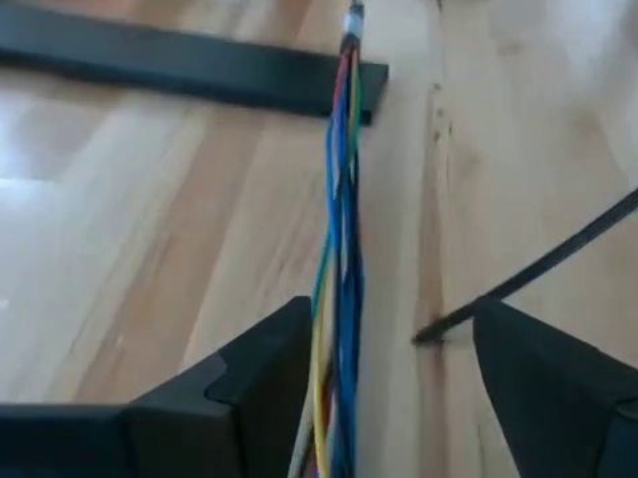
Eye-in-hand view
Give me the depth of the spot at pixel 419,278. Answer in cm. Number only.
16.6

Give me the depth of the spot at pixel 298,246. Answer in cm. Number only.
18.0

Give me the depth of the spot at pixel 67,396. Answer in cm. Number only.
14.6

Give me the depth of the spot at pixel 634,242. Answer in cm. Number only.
16.9

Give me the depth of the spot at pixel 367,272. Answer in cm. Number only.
16.9

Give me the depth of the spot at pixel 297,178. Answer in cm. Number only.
20.5

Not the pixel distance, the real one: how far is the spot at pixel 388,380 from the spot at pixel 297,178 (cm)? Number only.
10.4

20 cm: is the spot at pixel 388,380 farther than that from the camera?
no

